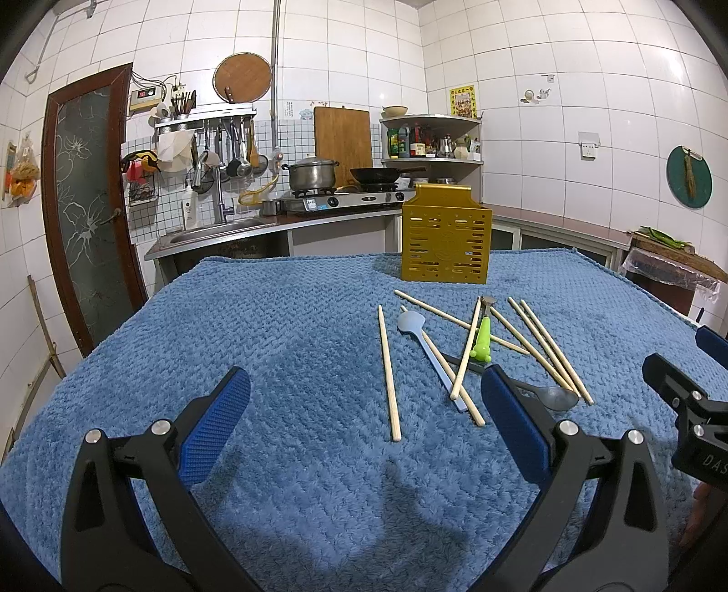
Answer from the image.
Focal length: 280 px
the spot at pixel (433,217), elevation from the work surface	107 mm
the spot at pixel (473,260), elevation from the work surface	38 mm
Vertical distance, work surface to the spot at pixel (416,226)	92 mm
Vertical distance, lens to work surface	174 mm
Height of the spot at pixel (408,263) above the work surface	29 mm
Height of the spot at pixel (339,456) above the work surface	0 mm
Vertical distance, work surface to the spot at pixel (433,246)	60 mm
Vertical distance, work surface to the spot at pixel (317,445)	0 mm
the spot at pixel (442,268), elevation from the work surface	21 mm
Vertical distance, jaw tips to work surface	90 mm
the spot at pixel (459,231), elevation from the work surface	85 mm
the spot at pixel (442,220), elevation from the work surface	103 mm
